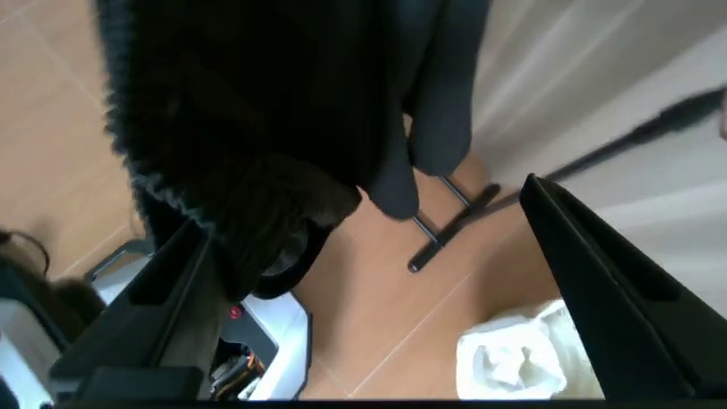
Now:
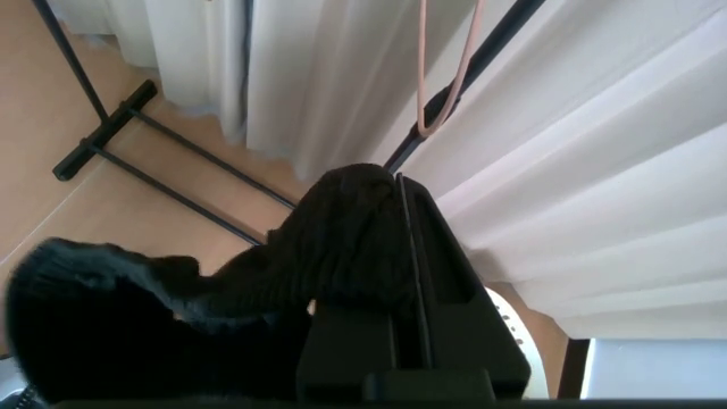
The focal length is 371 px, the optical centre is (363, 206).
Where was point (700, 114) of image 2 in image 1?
out of view
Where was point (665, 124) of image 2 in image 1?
out of view
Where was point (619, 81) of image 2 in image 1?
out of view
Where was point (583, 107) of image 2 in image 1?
out of view
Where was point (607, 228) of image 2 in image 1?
out of view
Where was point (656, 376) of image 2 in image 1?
out of view
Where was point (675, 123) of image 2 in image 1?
out of view
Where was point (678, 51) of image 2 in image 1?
out of view
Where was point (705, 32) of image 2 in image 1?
out of view
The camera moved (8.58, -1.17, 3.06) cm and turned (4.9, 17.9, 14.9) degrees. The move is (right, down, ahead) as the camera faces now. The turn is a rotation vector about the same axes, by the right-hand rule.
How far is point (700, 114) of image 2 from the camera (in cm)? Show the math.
Same point in image 1: out of view, so can't triangulate
Depth by eye ≈ 52.5 cm
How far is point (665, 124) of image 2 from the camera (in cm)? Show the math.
Same point in image 1: out of view, so can't triangulate
Depth by eye ≈ 56.5 cm
